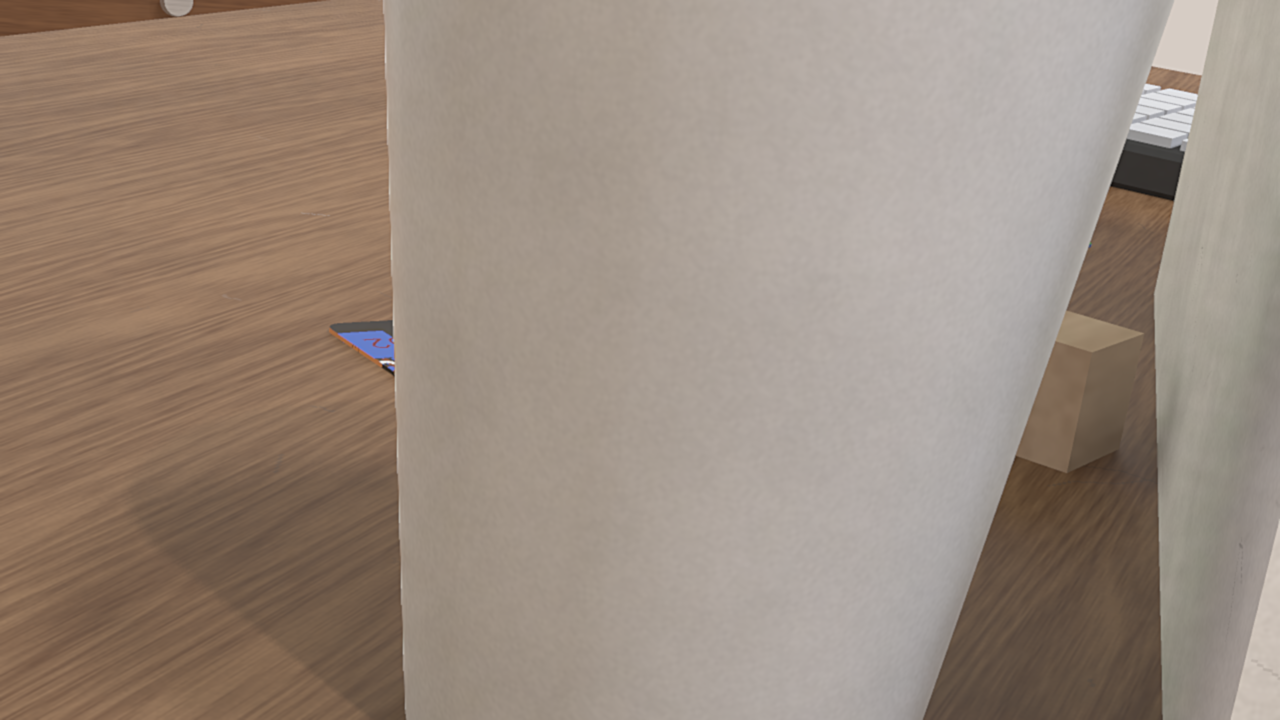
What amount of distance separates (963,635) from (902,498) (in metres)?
0.08

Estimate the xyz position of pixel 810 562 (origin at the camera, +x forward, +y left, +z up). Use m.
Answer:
(0.194, -0.016, -0.019)

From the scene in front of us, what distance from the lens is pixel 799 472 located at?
0.621 feet

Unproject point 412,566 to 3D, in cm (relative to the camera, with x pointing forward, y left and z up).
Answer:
(21.5, 2.4, -2.2)

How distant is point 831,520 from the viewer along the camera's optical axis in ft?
0.63

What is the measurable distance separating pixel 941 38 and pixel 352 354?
196 mm

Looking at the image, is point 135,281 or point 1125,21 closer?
point 1125,21

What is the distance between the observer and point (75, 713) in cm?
21.9

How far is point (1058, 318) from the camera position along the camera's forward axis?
20.4cm

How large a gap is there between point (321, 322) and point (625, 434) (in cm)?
18.9

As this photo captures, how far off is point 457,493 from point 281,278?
0.20m

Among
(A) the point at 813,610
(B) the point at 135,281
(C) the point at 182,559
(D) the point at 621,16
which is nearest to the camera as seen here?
(D) the point at 621,16

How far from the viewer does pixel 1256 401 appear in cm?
22.3

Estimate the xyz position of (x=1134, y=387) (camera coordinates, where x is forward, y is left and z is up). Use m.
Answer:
(0.400, -0.098, -0.005)

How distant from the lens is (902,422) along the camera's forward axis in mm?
190

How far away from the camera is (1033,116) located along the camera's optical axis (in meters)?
0.18

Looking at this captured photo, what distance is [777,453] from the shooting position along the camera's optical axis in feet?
0.62

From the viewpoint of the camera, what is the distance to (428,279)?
0.651 ft

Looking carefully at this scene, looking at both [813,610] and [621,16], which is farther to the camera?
[813,610]

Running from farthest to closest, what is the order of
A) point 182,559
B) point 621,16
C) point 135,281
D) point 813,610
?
point 135,281, point 182,559, point 813,610, point 621,16

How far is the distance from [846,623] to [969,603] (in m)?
0.09

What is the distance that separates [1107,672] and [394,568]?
9.5cm
